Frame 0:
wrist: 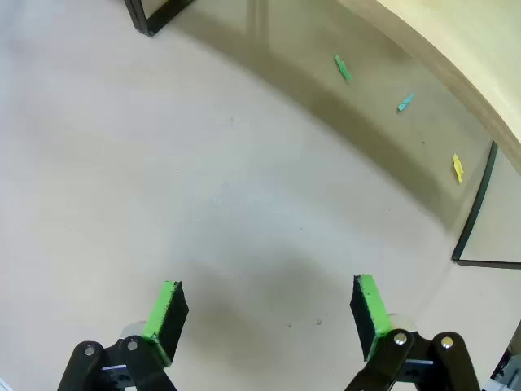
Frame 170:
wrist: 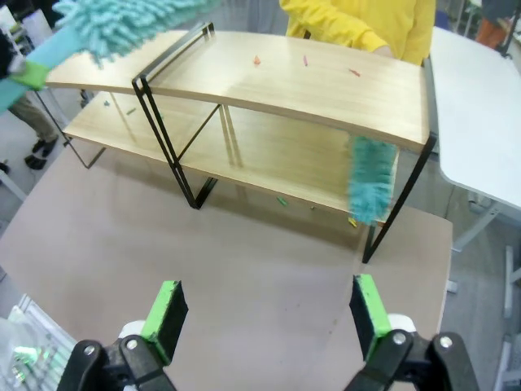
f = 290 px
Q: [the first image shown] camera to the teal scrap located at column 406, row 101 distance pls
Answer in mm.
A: It's 279 mm away.
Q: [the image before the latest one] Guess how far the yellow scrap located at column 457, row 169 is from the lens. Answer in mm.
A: Roughly 278 mm.
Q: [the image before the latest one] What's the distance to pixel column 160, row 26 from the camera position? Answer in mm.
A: It's about 252 mm away.
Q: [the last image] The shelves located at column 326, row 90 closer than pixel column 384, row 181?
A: yes
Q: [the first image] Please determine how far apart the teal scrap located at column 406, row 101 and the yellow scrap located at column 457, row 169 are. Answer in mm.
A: Straight line: 96 mm.
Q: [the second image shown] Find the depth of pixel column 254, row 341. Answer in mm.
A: I'd say 513 mm.
